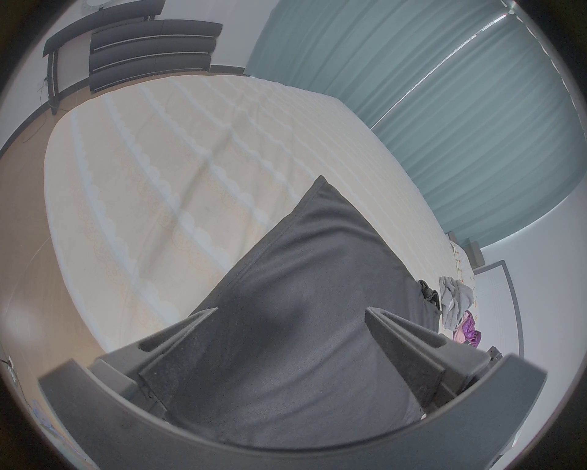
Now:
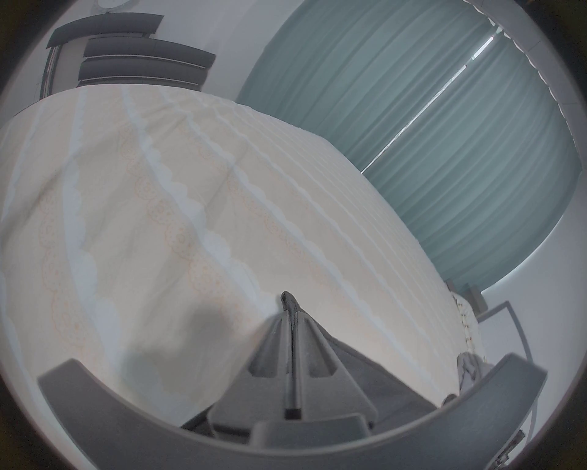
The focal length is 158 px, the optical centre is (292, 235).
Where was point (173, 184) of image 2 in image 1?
[277, 141]
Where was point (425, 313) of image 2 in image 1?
[405, 225]
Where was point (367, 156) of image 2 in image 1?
[375, 113]
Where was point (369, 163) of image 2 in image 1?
[377, 120]
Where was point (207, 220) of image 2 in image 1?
[294, 154]
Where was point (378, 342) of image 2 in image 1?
[363, 212]
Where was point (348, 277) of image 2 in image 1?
[348, 183]
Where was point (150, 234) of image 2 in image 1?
[280, 157]
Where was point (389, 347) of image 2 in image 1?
[369, 217]
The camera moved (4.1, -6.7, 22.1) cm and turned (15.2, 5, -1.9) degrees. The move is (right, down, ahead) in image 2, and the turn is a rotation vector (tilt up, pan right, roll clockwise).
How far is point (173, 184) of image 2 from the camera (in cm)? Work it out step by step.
Same point in image 1: (277, 141)
Lens distortion: too large to triangulate
Depth ~ 10.3 cm
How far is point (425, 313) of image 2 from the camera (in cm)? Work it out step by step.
Same point in image 1: (405, 225)
Lens distortion: too large to triangulate
Depth ~ 26.5 cm
